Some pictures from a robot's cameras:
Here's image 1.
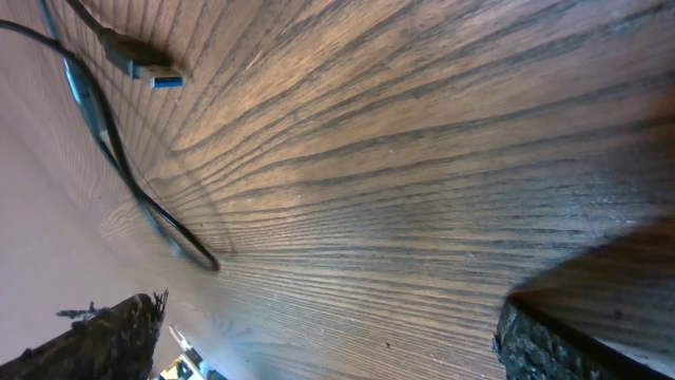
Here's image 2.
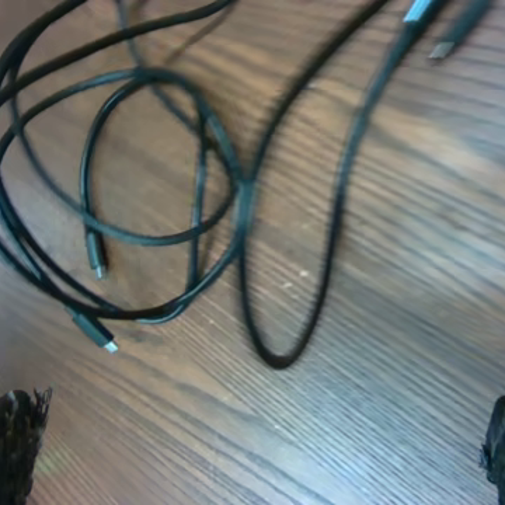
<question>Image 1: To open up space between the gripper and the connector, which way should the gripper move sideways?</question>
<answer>right</answer>
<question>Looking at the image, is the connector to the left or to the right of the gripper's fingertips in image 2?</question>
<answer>left</answer>
